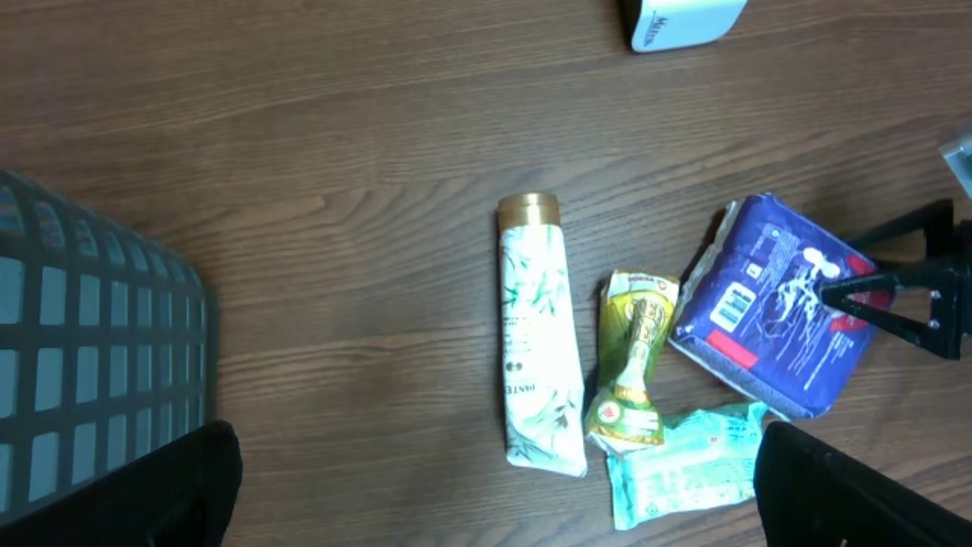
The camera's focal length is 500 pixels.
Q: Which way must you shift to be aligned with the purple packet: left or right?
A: Right.
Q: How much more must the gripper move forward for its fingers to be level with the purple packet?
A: 0.237 metres.
